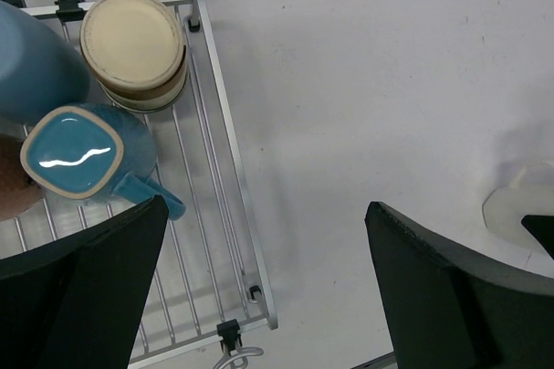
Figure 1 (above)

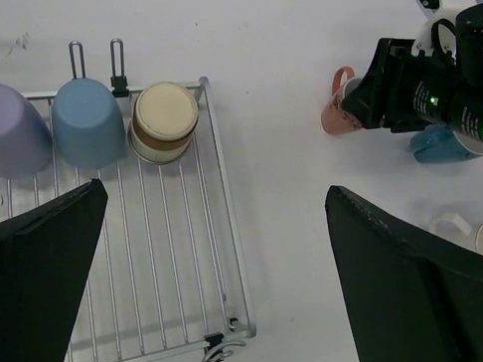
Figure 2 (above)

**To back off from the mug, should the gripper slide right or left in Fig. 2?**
left

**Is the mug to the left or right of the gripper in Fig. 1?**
left

